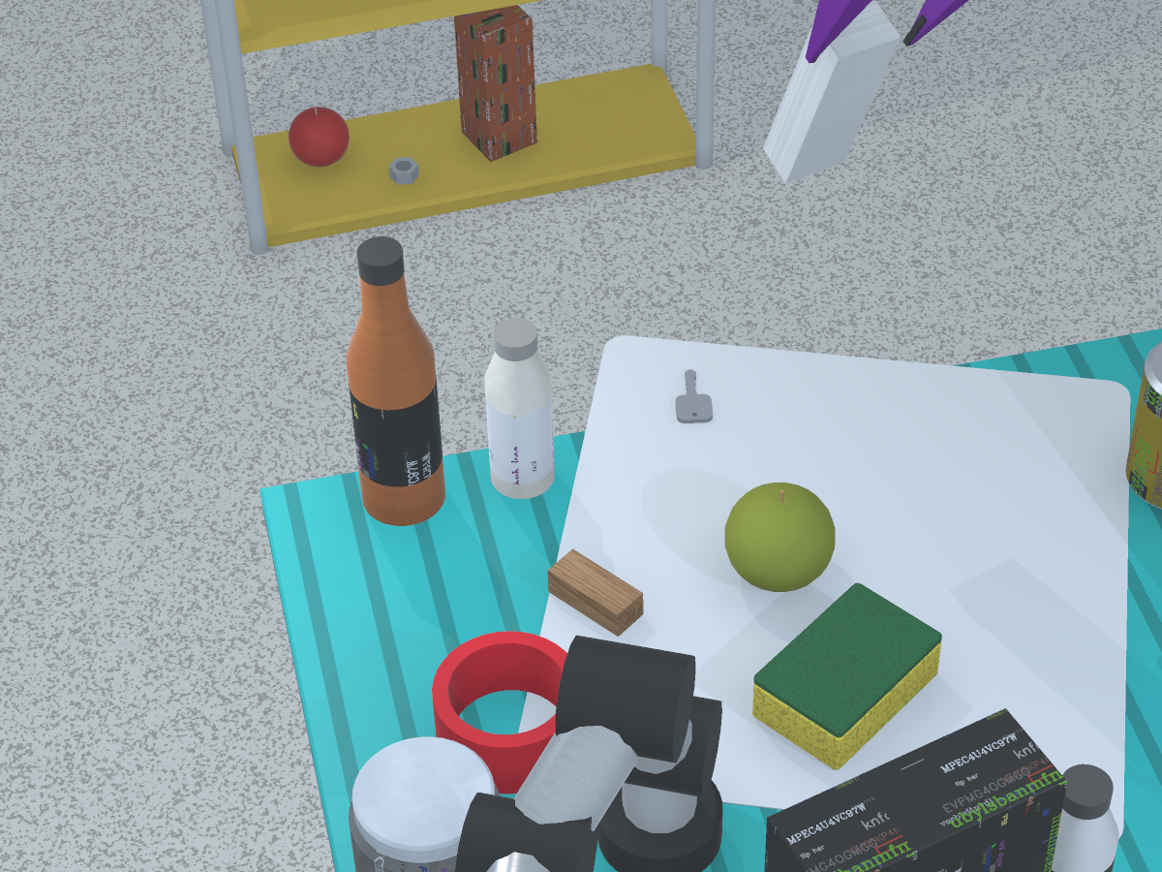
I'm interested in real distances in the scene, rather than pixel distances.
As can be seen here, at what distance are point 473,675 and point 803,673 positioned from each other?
216 millimetres

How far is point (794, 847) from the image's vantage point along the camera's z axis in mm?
1400

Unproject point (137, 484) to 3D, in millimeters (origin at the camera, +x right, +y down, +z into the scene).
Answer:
(-497, 55, 2935)

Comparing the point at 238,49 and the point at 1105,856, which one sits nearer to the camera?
the point at 1105,856

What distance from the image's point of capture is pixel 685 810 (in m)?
1.610

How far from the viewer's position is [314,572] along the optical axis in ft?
5.988

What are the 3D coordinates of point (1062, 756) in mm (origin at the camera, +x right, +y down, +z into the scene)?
(312, 208, 1697)

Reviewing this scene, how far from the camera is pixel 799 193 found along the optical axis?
327.2 cm

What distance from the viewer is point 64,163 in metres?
3.344

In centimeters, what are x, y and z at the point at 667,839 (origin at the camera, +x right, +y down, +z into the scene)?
(5.3, 24.9, 161.3)

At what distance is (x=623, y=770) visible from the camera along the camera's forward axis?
141.6 centimetres

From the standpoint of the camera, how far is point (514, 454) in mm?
1840

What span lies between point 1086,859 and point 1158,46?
215.3 cm

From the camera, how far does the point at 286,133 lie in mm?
3350

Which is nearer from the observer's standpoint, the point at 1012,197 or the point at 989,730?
the point at 989,730

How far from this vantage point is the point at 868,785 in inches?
56.22

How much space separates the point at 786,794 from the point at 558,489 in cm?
31.2

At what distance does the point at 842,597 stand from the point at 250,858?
3.323ft

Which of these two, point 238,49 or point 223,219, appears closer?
point 238,49

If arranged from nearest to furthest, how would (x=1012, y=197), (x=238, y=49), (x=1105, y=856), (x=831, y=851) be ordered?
1. (x=831, y=851)
2. (x=1105, y=856)
3. (x=238, y=49)
4. (x=1012, y=197)

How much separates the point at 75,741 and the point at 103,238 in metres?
0.793

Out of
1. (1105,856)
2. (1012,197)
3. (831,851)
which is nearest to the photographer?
(831,851)

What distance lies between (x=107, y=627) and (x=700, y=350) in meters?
1.040
